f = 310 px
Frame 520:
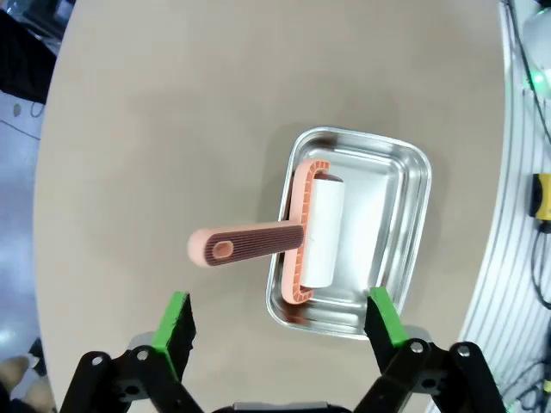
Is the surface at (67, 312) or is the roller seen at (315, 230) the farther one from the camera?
I think the surface at (67, 312).
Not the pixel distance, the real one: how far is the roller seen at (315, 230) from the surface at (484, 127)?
About 23.5 centimetres.
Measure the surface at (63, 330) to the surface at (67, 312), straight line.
The distance is about 3.9 centimetres.
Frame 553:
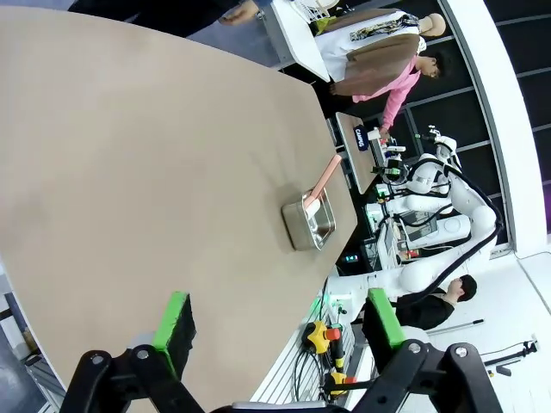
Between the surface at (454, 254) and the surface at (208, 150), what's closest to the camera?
Should be the surface at (208, 150).
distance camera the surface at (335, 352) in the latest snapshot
The camera is 101.9 centimetres from the surface at (335, 352) in the latest snapshot.
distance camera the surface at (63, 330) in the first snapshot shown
The surface at (63, 330) in the first snapshot shown sits about 36.0 centimetres away.
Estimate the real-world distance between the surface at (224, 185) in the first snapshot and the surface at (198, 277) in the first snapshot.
Roughly 10.6 centimetres in a straight line.
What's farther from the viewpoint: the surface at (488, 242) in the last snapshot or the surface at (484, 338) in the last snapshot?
Probably the surface at (484, 338) in the last snapshot.
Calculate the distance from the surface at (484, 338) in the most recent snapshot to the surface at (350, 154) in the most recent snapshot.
Just about 246.9 centimetres.
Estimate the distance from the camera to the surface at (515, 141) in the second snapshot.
342.1 centimetres, roughly.
